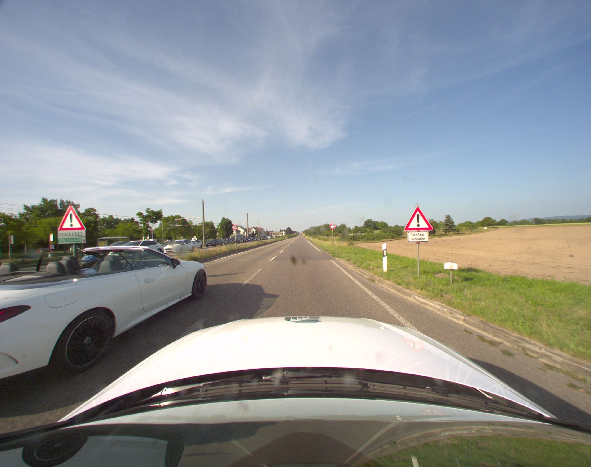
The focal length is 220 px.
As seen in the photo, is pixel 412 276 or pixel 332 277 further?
pixel 332 277

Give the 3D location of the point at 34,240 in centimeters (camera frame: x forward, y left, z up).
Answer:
(4946, 5922, -190)

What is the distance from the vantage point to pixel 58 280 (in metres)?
3.45

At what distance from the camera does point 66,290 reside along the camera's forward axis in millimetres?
2466

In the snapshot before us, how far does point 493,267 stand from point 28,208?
10547 centimetres

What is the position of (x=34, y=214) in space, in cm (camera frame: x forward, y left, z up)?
(6195, 7421, 497)

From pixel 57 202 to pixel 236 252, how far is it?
8394cm

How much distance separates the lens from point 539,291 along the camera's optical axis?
4833 millimetres

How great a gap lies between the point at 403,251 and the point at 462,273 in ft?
52.5

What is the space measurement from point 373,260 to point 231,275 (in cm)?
697

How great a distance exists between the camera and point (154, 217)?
34672 mm

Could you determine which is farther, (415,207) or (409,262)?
(409,262)

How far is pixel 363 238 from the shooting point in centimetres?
6093

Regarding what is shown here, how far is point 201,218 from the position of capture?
5704 centimetres

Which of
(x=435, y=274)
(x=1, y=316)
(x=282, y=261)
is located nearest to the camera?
(x=1, y=316)

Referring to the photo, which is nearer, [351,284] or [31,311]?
[31,311]

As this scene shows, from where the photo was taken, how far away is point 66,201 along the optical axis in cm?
7089

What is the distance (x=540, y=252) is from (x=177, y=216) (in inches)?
3113

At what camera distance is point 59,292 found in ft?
7.83

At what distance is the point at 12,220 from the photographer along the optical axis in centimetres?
4065

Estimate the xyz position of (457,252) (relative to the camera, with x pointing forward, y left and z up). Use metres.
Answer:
(19.39, -13.85, -1.79)

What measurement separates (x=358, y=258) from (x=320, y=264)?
217 centimetres

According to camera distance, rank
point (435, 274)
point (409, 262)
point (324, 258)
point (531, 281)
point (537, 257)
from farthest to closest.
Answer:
point (537, 257), point (324, 258), point (409, 262), point (435, 274), point (531, 281)
